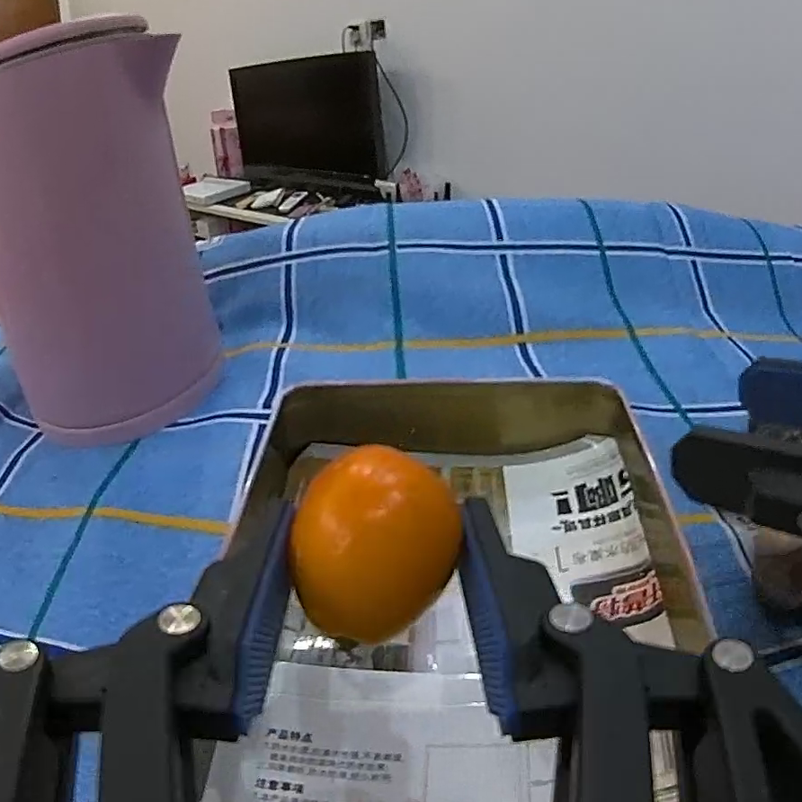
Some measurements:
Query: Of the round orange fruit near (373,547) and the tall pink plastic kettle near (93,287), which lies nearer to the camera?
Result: round orange fruit
